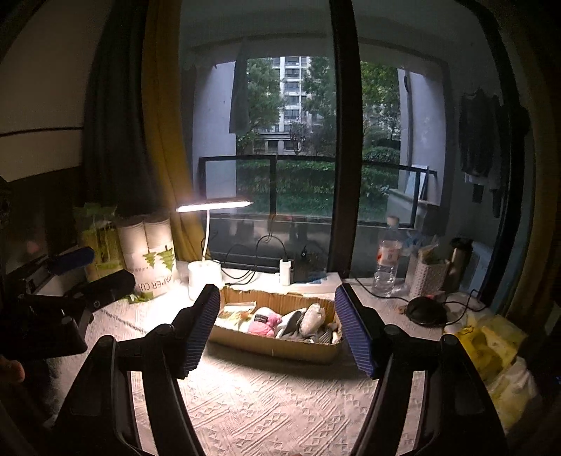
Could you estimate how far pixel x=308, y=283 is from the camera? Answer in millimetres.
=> Depth: 576 mm.
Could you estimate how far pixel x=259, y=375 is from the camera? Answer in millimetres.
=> Depth: 315 mm.
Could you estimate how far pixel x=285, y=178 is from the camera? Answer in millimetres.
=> Depth: 687 mm.
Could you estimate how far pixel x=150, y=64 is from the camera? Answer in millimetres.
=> Depth: 403 mm.
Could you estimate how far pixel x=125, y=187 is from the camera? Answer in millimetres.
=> Depth: 561 mm.
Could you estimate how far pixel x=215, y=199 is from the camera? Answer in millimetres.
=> Depth: 406 mm.
